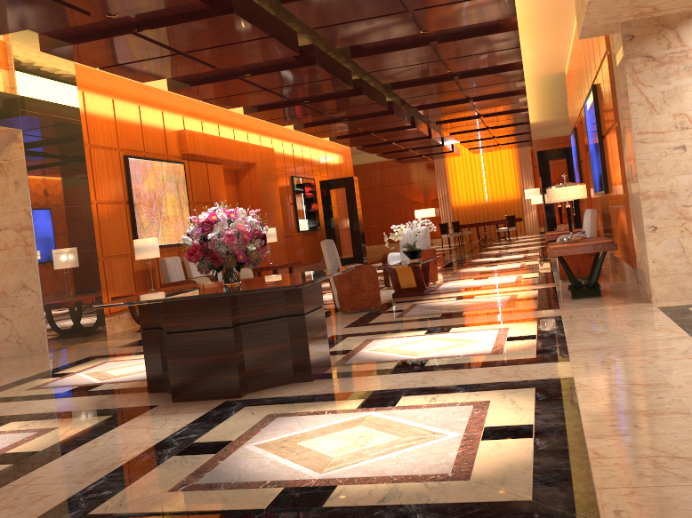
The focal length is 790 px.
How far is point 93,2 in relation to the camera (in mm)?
6753

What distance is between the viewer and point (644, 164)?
756 cm

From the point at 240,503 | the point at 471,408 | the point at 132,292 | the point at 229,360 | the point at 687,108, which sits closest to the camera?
the point at 240,503

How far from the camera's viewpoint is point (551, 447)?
3514 mm

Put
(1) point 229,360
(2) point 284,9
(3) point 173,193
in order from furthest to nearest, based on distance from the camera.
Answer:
1. (3) point 173,193
2. (2) point 284,9
3. (1) point 229,360

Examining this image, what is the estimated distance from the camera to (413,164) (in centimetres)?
3280

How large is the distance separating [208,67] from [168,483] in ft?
23.2

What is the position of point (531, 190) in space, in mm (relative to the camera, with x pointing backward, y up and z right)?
(-15790, 1377, 3724)

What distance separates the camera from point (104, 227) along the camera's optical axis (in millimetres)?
11210

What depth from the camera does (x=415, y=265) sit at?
1091 centimetres

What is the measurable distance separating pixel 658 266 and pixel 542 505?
210 inches

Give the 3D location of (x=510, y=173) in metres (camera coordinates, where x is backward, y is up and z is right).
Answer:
(-31.75, 3.45, 6.67)

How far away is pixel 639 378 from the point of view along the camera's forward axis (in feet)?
15.2

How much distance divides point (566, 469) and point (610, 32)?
19.6 ft

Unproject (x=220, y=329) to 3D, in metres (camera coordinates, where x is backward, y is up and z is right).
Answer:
(-5.46, -0.48, -0.87)

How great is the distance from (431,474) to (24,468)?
2.27 meters

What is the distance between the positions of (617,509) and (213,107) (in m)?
13.9

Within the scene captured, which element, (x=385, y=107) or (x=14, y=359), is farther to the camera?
(x=385, y=107)

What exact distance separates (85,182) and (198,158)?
157 inches

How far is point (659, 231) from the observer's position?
7.57 m

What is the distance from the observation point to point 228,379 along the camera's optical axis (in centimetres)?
546

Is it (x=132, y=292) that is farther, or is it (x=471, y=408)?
(x=132, y=292)

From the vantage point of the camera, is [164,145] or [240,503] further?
[164,145]
